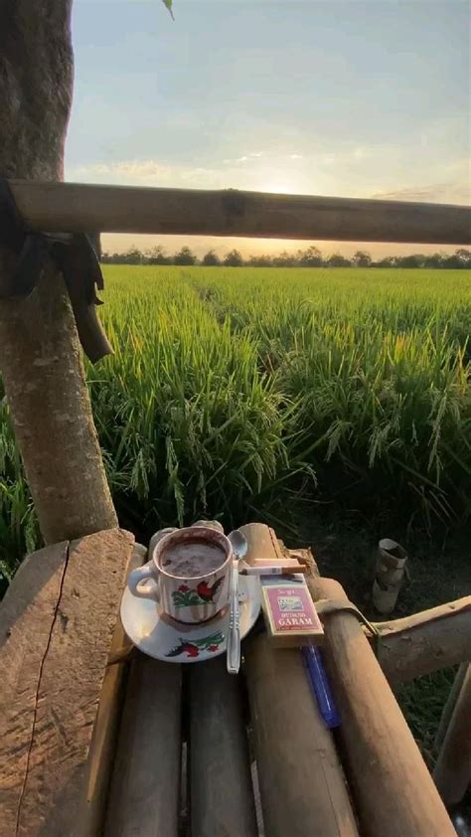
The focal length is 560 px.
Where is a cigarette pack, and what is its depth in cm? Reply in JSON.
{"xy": [290, 612], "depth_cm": 56.8}
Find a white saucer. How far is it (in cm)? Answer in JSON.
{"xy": [184, 635], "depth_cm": 56.4}
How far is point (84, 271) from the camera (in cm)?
57.6
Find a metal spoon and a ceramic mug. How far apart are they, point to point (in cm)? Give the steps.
Metal spoon: at (234, 602), depth ≈ 59.1 cm
Ceramic mug: at (187, 587), depth ≈ 54.9 cm
Gap in the image plane ≈ 5.4 cm
Depth gap = 59.1 − 54.9 = 4.2 cm
Distance = √(gap in the image plane² + depth gap²) = √(5.4² + 4.2²) = 6.8 cm
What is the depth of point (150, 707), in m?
0.530
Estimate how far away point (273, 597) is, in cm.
58.8
